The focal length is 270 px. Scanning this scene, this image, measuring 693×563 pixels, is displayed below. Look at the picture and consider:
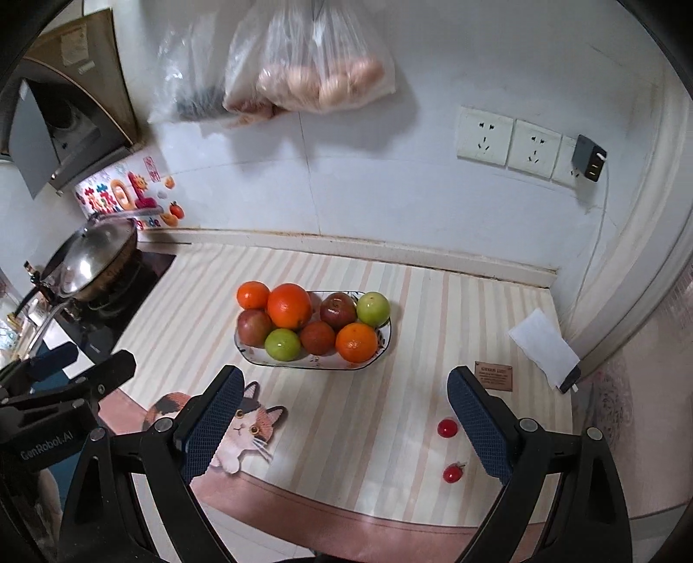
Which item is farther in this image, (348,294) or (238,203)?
(238,203)

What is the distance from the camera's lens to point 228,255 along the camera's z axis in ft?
2.118

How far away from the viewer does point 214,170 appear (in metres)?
0.506

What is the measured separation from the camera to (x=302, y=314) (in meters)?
0.434

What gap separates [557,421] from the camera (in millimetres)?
307

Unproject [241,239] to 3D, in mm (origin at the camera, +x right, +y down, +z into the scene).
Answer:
(-265, -140, 645)

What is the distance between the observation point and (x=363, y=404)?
1.260 ft

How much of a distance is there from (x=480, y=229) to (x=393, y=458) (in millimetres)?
429

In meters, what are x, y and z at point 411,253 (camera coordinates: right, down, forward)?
(0.139, -0.085, 0.543)

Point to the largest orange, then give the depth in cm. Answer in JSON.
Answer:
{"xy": [288, 305], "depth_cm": 42.7}

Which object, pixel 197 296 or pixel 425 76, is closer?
pixel 425 76

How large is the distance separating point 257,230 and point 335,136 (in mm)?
319

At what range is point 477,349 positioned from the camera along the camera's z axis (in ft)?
1.386

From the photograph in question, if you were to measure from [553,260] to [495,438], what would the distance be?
0.562 meters

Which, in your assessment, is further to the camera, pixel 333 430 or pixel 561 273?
pixel 561 273

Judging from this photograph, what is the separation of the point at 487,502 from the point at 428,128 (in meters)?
0.569

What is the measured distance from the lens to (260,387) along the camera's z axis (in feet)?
1.354

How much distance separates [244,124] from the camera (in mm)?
368
